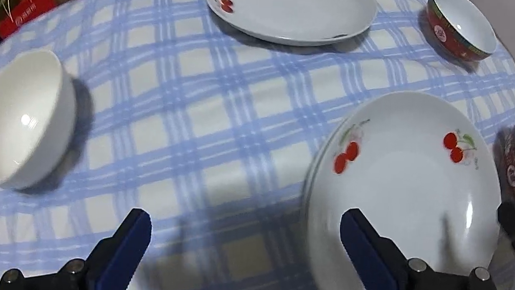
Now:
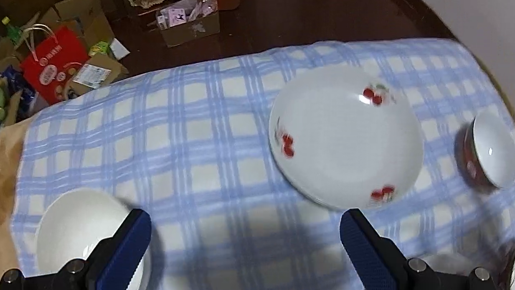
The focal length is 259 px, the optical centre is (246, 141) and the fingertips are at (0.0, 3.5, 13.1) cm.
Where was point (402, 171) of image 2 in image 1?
[354, 23]
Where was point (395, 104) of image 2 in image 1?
out of view
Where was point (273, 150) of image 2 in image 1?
[210, 5]
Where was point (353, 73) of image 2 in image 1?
out of view
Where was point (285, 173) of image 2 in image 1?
[224, 19]
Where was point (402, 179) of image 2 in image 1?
[355, 27]
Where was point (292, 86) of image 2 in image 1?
out of view
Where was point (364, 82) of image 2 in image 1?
out of view
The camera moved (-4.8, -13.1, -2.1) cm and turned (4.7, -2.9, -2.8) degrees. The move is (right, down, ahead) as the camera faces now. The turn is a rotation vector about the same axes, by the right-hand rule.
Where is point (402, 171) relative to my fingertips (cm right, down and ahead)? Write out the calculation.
Match in image 1: (354, 23)
Lens distortion: too large to triangulate
Estimated depth ≈ 25.5 cm
Right of the camera ≈ 17.9 cm
Down from the camera ≈ 3.5 cm
From the fingertips = (right, down, depth) − fingertips = (17.9, 3.5, 25.5) − (0.0, 3.5, 13.1) = (17.9, 0.0, 12.4) cm
Between the fingers? no
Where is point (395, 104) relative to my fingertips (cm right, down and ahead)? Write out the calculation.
Match in image 1: out of view, so can't triangulate
Estimated depth ≈ 28.8 cm
Right of the camera ≈ 19.0 cm
Down from the camera ≈ -4.7 cm
From the fingertips = (right, down, depth) − fingertips = (19.0, -4.7, 28.8) − (0.0, 3.5, 13.1) = (19.0, -8.2, 15.7) cm
Between the fingers? no
